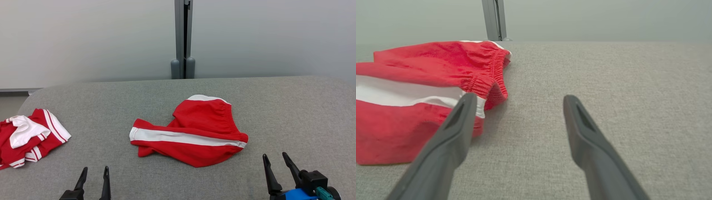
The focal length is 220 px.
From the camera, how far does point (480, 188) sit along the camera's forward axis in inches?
7.11

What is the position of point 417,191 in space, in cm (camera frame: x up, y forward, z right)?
(-2.6, 6.2, -3.3)

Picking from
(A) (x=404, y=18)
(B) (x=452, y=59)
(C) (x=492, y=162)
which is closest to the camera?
(C) (x=492, y=162)

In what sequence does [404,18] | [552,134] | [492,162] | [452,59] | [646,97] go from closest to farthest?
[492,162], [552,134], [646,97], [452,59], [404,18]

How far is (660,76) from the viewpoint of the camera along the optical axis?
11.91 inches

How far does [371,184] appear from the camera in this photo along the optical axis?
18.4cm

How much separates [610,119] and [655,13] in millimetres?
554

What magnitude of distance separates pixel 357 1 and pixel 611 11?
833 mm

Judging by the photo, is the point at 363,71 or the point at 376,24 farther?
the point at 376,24

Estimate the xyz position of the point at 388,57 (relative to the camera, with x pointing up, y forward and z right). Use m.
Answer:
(0.052, 0.258, -0.179)

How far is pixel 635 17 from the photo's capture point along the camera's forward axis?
25.65 inches

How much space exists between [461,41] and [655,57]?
298mm

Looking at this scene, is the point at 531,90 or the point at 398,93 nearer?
the point at 398,93

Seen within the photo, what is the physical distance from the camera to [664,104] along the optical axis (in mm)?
256

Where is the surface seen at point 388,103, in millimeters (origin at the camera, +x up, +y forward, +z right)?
(-3, 198, -135)

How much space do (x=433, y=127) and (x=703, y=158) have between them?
0.24 meters

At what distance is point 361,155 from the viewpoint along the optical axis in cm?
19.4

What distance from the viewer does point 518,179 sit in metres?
0.19

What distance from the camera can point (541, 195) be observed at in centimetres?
17.6

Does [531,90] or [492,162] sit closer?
[492,162]

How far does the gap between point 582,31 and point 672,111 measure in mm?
506

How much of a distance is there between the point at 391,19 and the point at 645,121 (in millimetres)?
831

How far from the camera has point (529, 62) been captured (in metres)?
0.34
